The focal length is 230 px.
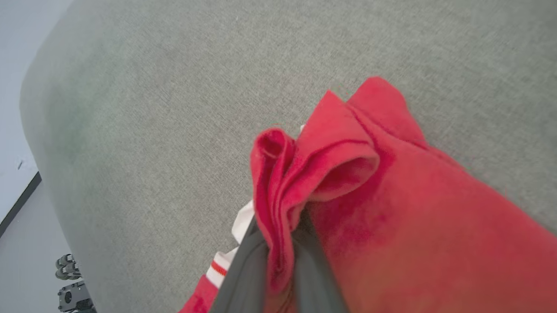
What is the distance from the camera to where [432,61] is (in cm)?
13.7

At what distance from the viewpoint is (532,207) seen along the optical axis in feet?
0.343

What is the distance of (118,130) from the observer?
0.689 ft

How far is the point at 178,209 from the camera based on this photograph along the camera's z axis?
0.168 m

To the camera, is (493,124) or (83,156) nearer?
(493,124)

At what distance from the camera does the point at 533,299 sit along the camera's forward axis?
8.1 centimetres

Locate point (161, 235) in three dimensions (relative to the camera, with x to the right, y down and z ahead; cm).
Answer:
(-8.6, 5.9, 17.0)

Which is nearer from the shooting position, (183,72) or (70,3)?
(183,72)

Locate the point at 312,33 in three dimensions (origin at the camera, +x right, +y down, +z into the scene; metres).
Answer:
(0.025, -0.089, 0.168)

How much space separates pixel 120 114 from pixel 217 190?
133 mm

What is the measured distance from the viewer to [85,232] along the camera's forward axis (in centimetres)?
21.1

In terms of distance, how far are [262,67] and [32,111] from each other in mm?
339

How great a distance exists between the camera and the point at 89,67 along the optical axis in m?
0.257

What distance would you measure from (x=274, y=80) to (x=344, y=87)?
0.049 m

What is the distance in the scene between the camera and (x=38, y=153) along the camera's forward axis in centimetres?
27.0

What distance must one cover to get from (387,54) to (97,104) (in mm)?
267

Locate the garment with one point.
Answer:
[401, 224]

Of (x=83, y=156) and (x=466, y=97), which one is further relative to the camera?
(x=83, y=156)
